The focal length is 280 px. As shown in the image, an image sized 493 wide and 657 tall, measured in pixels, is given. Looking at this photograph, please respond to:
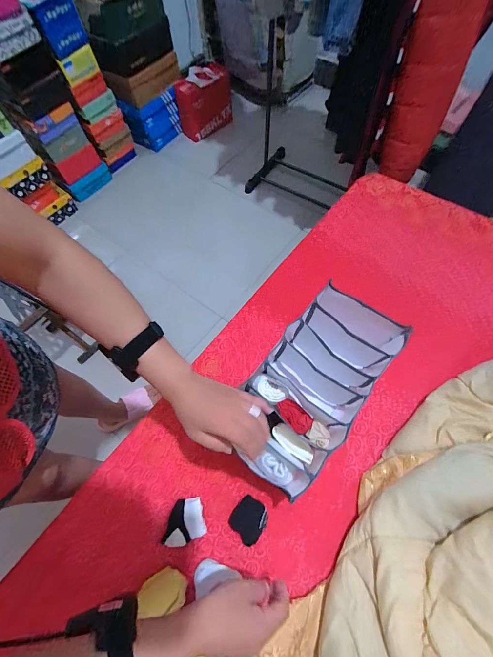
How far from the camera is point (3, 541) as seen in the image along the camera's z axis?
0.932 metres

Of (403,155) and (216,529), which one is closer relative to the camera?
(216,529)

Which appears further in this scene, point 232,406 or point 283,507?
point 283,507

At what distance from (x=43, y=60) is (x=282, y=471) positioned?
169.1cm

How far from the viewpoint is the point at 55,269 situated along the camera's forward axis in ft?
0.974

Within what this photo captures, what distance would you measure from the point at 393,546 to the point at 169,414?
17.36 inches

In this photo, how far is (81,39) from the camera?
1.191 metres

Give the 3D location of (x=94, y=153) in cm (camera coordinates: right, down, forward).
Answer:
(-74.5, -84.4, 145.7)

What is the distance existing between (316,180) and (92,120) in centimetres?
109.5

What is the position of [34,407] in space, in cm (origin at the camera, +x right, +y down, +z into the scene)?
(-39.6, 15.1, 51.5)

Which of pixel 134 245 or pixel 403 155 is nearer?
pixel 403 155

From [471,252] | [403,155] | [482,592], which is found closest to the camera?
[482,592]

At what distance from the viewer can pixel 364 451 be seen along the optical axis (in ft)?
1.698

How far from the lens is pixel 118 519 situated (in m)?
0.477

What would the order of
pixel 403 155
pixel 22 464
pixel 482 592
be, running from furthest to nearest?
pixel 403 155 > pixel 22 464 > pixel 482 592

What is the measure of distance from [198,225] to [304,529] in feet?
5.619

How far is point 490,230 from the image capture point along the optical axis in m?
0.737

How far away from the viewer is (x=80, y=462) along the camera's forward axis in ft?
2.338

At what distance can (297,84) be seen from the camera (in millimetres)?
1600

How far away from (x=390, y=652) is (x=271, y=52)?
83.76 inches

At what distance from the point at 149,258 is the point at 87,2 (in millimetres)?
1096

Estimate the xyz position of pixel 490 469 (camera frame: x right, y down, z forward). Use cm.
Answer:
(40.0, 23.5, 43.4)

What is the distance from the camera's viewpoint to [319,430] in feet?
1.573
